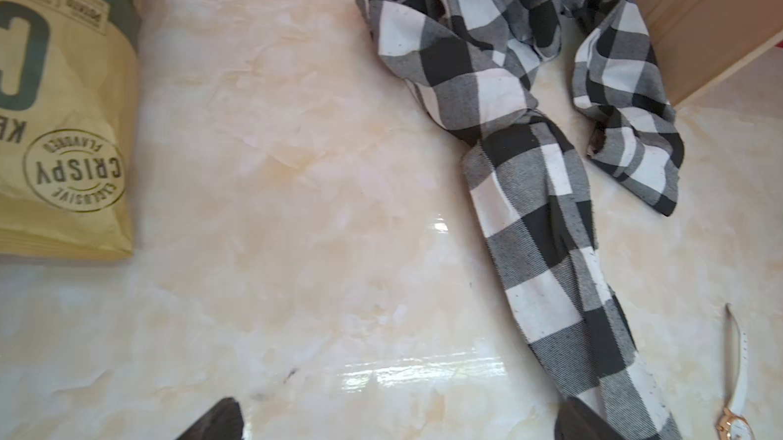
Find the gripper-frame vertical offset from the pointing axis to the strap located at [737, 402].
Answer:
Down by 0.177 meters
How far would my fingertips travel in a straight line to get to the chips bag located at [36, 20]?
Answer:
0.272 meters
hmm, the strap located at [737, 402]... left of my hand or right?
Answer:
Right
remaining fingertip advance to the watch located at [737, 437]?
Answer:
0.115 meters
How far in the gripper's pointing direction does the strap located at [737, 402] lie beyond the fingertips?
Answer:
0.135 meters
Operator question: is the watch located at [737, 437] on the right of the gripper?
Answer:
Yes
